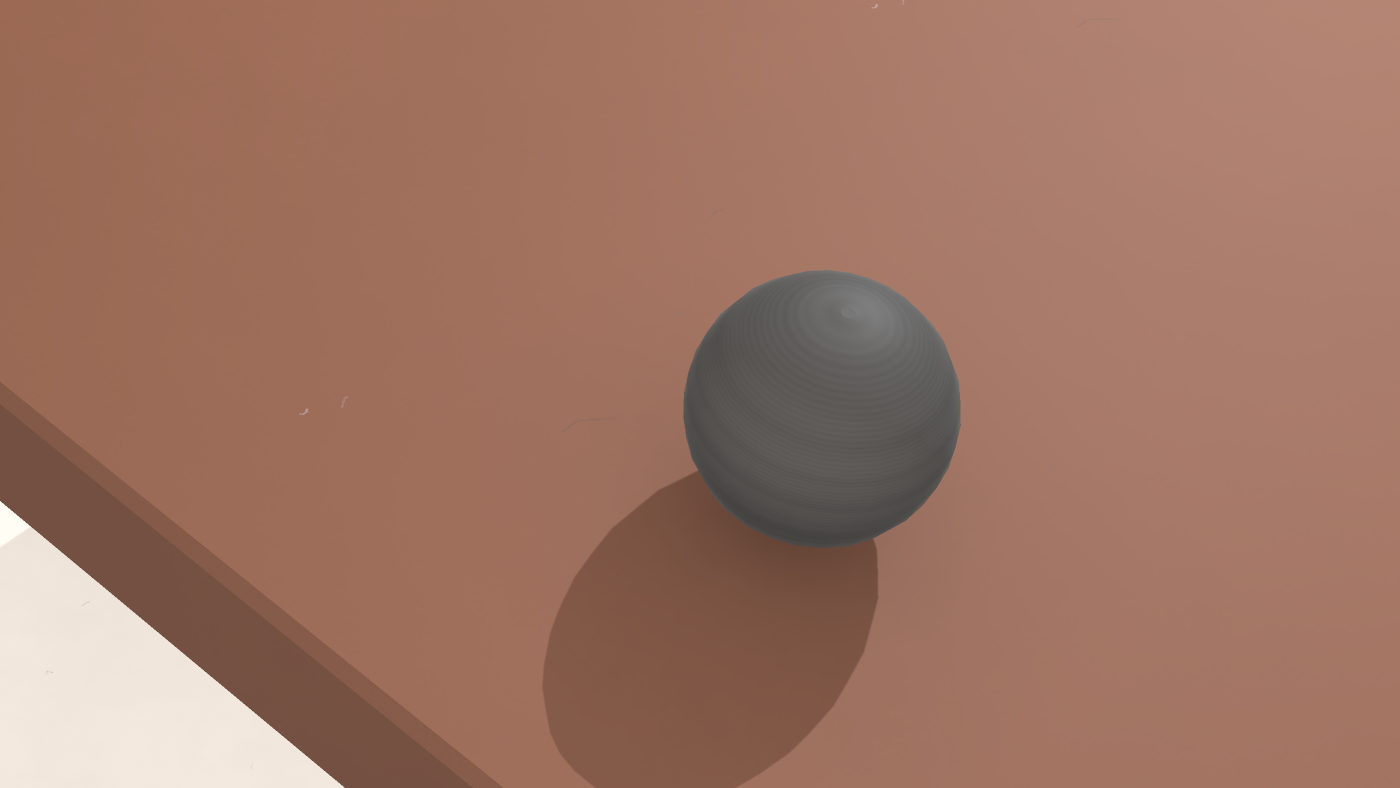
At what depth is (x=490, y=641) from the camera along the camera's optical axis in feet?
1.200

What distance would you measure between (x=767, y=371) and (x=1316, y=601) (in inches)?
4.07

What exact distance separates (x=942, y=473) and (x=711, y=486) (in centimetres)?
3.5

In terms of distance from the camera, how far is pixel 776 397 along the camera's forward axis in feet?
1.176

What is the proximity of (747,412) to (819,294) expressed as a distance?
0.021 m

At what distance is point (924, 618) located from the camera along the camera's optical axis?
0.381 m

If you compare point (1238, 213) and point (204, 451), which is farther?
point (1238, 213)

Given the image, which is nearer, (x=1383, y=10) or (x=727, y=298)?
(x=727, y=298)

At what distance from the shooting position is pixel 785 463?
359 millimetres

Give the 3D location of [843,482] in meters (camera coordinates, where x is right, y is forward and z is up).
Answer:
(0.021, 0.360, -0.013)

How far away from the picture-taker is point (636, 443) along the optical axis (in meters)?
0.397

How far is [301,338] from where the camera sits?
401 millimetres

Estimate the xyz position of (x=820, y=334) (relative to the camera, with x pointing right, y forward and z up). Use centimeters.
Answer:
(1.8, 36.0, 0.9)

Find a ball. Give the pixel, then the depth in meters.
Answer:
(822, 409), 0.357 meters

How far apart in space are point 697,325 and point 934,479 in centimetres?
6.4

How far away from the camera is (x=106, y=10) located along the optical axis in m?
0.449

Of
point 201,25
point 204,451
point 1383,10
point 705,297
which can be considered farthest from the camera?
point 1383,10

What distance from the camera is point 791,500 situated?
14.27 inches
